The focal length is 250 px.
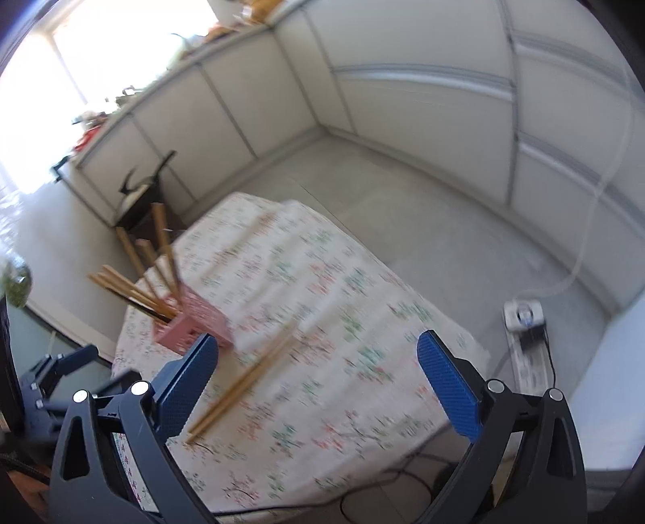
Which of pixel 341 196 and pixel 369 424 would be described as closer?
pixel 369 424

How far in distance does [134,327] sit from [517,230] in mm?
1039

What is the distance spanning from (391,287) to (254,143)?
3.882 feet

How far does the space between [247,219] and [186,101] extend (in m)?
0.91

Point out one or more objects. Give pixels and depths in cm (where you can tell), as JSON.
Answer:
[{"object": "brown stand", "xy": [165, 224]}, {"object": "power strip", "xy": [524, 319], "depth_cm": 36.8}, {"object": "pink slotted holder", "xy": [194, 327], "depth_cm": 28.1}]

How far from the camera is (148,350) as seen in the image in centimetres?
40.4

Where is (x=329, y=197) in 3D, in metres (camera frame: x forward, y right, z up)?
(0.924, 0.042, 0.264)

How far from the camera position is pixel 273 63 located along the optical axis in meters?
0.92

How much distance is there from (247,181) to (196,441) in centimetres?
128.7

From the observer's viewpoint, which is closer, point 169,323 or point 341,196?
point 169,323

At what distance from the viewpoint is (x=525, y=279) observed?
453 millimetres

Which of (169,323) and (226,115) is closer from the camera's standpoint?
(169,323)

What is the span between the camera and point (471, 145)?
18.81 inches

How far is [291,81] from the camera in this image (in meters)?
1.02

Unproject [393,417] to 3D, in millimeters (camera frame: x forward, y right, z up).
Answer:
(208, 75, -152)

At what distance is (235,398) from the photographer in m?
0.28

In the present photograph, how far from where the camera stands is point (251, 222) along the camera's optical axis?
0.50m

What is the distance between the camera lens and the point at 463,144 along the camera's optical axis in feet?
1.63
